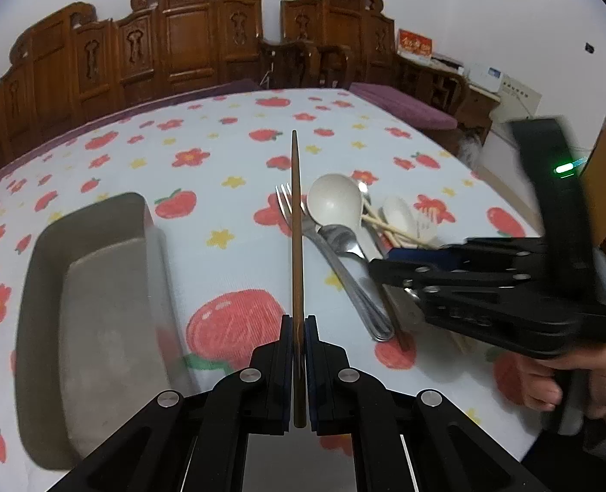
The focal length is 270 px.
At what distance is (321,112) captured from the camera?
0.499 meters

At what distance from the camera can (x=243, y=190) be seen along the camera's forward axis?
290mm

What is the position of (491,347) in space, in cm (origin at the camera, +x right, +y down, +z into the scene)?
(16.9, 8.8, 17.9)

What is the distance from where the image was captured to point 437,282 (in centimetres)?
13.2

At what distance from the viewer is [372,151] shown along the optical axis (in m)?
0.390

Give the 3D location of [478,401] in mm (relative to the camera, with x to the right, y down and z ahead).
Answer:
(138, 119, 147)

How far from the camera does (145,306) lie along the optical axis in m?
0.180

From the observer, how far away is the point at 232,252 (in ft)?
0.747

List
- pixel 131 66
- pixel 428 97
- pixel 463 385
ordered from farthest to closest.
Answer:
pixel 428 97 → pixel 131 66 → pixel 463 385

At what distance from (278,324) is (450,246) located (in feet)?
0.458

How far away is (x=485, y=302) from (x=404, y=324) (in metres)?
0.104

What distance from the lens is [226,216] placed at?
258mm

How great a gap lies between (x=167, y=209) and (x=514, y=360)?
1.258 ft

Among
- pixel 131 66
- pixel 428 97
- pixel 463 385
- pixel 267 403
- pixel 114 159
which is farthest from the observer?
pixel 428 97

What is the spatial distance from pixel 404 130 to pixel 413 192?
0.246 m

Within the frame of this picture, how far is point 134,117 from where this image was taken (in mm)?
472

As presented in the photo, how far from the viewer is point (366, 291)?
0.211 meters

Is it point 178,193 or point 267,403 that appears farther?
point 178,193

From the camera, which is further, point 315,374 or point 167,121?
point 167,121

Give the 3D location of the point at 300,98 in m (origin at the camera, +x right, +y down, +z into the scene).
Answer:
(-0.004, -0.352, 0.562)

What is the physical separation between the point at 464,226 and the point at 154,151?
0.457 meters

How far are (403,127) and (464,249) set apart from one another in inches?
16.90

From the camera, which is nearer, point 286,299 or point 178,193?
point 286,299
